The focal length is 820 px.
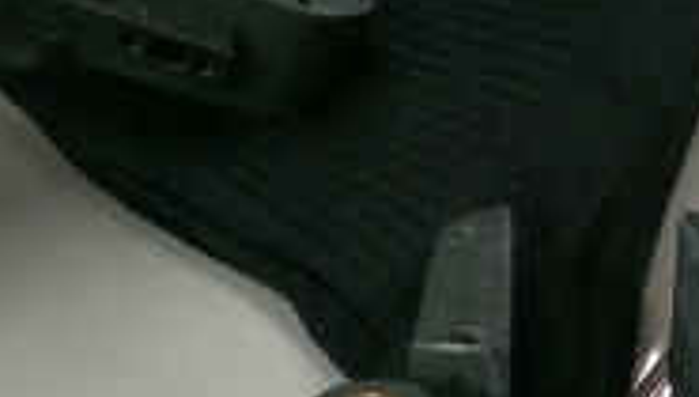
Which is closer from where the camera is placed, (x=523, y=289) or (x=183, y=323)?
(x=523, y=289)

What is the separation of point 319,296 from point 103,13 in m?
0.050

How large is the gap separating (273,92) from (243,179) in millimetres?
17

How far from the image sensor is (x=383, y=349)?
0.103 metres

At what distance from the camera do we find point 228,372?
14.0 centimetres

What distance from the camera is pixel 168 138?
0.512ft

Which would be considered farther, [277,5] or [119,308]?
[119,308]

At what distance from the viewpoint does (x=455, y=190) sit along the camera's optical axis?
11.5cm

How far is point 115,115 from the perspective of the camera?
16.1 centimetres

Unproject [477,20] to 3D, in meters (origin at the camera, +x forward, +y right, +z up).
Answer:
(0.136, 0.022, 0.030)

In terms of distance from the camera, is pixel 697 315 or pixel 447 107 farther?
pixel 447 107

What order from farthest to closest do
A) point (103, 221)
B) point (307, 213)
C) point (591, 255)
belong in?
1. point (103, 221)
2. point (307, 213)
3. point (591, 255)

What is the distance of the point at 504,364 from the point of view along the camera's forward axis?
0.240 ft

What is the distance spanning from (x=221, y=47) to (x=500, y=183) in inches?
1.69

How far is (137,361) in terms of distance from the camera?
0.487 ft

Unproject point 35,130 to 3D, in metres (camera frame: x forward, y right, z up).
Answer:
(0.191, -0.064, 0.014)

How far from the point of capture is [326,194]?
0.413 ft

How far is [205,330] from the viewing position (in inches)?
5.76

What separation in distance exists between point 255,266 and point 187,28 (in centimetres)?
3.7

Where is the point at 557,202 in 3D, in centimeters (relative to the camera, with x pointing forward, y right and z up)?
(10.0, 2.6, 0.0)

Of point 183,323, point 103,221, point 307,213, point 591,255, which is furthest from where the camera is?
point 103,221

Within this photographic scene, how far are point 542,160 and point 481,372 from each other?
1.77 inches

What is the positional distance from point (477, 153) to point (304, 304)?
33 mm
